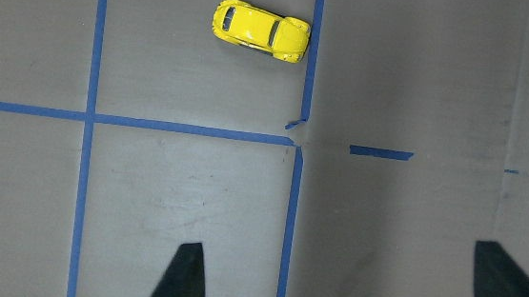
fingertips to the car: 34.0 cm
